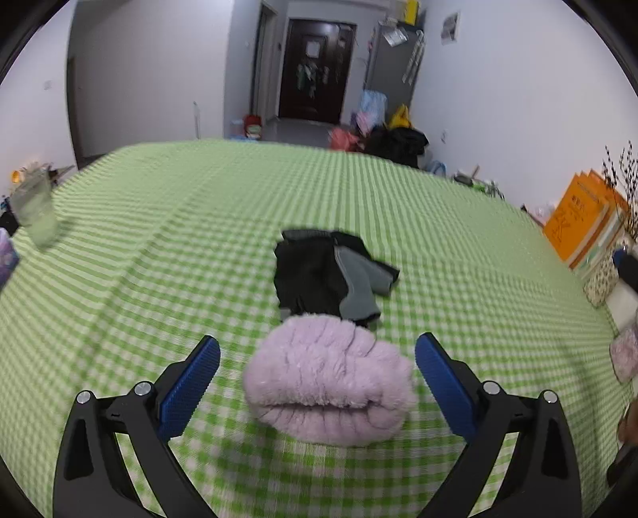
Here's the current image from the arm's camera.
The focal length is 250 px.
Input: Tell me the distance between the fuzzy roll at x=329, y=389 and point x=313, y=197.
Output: Around 26.3cm
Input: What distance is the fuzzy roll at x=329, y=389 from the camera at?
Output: Around 10.8cm
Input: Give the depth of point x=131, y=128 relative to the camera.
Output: Around 208.0cm
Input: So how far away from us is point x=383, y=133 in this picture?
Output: Around 161.1cm
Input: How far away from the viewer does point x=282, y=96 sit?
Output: Around 371.8cm
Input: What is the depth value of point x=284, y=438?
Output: Around 12.0cm
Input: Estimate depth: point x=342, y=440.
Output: Around 11.2cm
